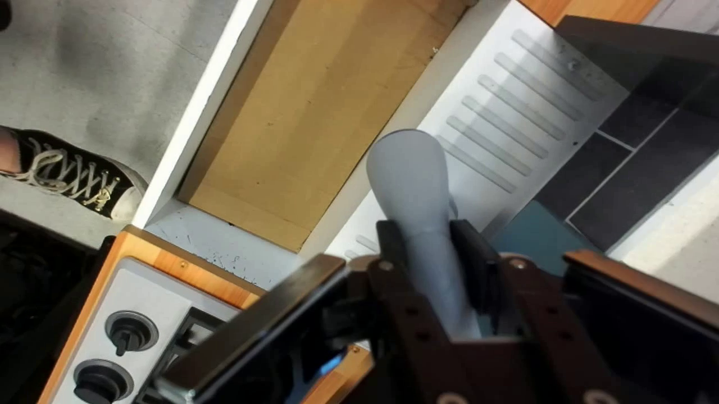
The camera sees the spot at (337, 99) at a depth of 40.9 centimeters.
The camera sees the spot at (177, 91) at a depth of 88.0 centimeters.
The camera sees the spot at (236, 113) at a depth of 40.5 centimeters.
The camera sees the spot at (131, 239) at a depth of 36.8 centimeters.
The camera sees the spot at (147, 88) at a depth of 87.8 centimeters.
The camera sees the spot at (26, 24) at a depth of 82.1 centimeters.
